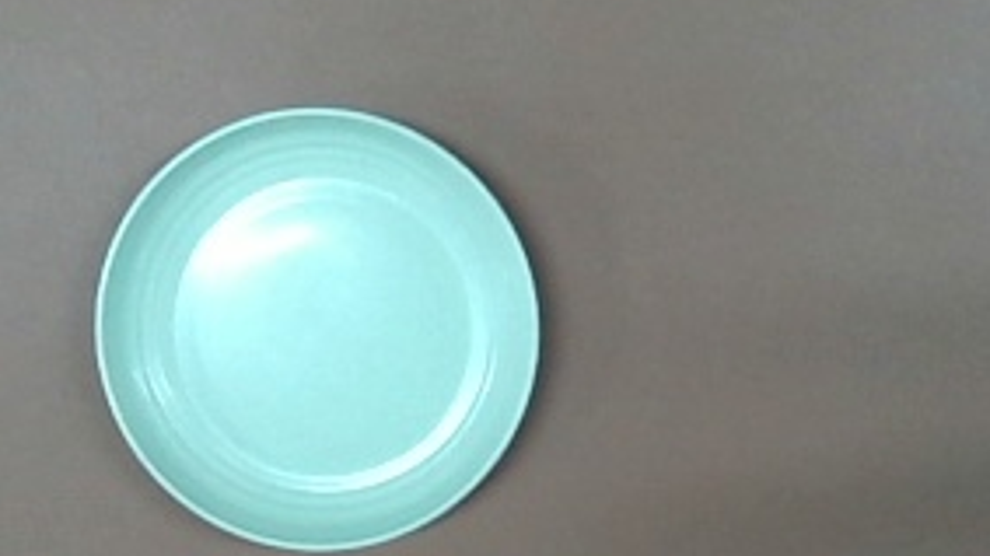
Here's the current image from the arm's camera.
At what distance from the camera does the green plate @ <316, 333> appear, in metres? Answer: 0.626
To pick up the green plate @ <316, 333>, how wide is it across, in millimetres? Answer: 201
